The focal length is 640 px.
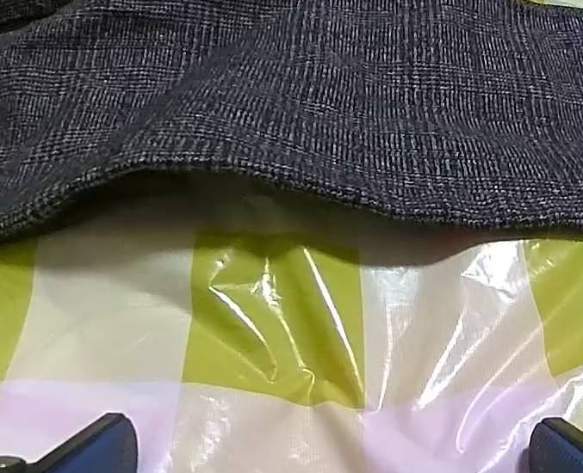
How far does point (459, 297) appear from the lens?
190 mm

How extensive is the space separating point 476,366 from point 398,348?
2.3cm

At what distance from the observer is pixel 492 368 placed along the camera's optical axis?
17.1cm

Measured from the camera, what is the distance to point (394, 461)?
156 millimetres

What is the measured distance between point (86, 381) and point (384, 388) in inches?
3.33

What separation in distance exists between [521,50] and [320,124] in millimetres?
121

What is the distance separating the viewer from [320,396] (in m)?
0.17

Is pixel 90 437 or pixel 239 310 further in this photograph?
pixel 239 310

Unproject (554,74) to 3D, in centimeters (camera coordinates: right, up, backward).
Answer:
(12.3, 7.8, -28.1)

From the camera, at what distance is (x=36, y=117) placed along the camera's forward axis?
26.7 cm

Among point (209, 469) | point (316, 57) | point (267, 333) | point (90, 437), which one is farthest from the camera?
point (316, 57)

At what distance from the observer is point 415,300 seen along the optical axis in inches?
7.51

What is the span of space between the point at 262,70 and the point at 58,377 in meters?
0.15

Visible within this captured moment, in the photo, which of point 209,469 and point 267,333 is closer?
point 209,469

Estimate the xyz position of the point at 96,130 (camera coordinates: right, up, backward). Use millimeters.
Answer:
(-80, 44, -255)

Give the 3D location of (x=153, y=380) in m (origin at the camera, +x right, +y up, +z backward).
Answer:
(-0.039, -0.040, -0.176)

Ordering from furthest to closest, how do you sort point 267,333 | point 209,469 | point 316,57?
point 316,57 → point 267,333 → point 209,469

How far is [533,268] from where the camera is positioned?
19.3 centimetres

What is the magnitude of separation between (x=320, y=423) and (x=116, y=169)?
0.10 metres

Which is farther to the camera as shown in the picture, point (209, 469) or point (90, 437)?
point (209, 469)

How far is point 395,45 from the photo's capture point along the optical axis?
287mm

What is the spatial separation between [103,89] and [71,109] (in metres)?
0.02

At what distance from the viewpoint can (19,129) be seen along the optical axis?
10.39 inches
